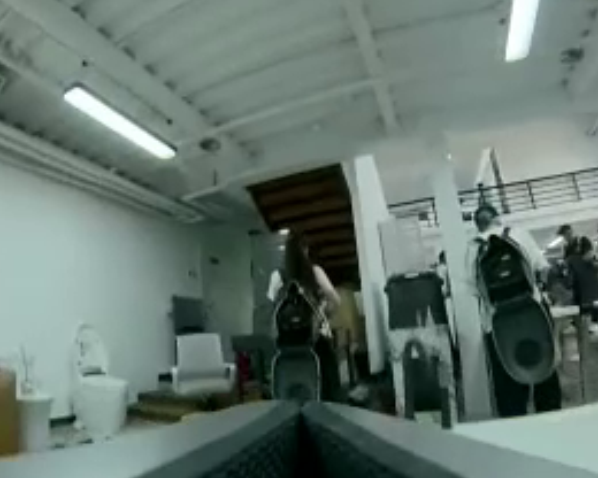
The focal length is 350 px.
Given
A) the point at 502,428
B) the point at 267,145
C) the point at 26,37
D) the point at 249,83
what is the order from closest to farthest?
the point at 502,428
the point at 26,37
the point at 249,83
the point at 267,145

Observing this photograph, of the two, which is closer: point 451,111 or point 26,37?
point 26,37

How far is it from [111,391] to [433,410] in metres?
2.71

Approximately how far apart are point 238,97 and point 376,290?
7.704ft

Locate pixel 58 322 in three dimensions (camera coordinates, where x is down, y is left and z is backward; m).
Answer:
(0.835, 2.380, -3.012)

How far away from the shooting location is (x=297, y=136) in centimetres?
366.2

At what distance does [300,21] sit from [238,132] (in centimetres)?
151.9

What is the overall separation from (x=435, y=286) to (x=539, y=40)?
7.582ft

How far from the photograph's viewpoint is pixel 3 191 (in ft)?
8.65

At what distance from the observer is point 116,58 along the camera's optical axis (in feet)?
7.07

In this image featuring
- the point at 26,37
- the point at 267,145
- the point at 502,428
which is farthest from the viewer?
the point at 267,145

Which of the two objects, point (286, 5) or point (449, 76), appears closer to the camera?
point (286, 5)

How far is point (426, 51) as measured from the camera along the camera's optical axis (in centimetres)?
243.4

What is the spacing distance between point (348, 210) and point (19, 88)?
3.73 m

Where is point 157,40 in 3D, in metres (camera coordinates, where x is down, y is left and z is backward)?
(-1.394, 0.999, -2.147)

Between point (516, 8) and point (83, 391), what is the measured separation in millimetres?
4413

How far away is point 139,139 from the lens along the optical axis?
2703 mm

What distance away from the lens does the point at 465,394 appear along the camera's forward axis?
2.61 meters

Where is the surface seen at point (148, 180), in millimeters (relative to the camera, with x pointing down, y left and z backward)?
(-739, 1907, -4167)

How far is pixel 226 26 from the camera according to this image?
211.1 cm

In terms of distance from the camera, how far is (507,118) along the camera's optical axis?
2.99 metres

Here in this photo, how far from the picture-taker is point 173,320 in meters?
4.36
